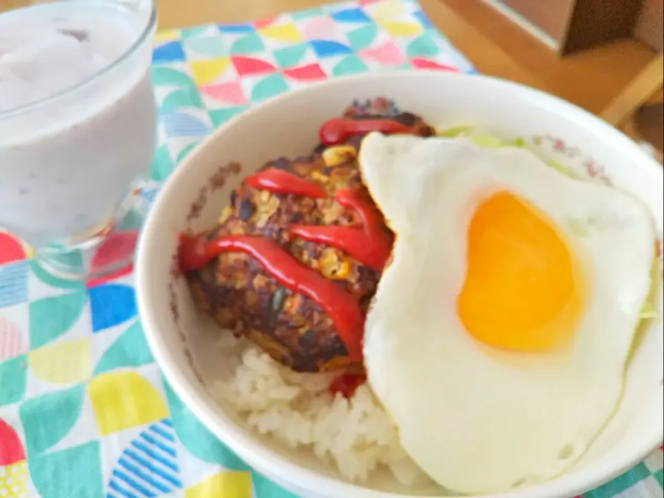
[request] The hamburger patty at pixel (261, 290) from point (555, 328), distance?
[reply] The actual distance between the hamburger patty at pixel (261, 290) and point (555, 328) is close to 10.1 cm.
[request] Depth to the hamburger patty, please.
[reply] The hamburger patty has a depth from the camera of 30.0 cm.
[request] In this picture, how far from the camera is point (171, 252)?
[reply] In this image, the depth of point (171, 252) is roughly 31.4 cm.
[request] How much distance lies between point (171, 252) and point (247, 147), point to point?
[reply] The real-world distance between point (171, 252) and point (247, 147) is approximately 5.8 cm.
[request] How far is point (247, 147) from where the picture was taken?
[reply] From where the picture was taken, point (247, 147) is about 35.0 cm away.
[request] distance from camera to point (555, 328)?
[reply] From the lens, point (555, 328) is about 31.2 cm away.
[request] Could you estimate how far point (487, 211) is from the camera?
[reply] From where the picture was taken, point (487, 211) is about 32.6 cm away.
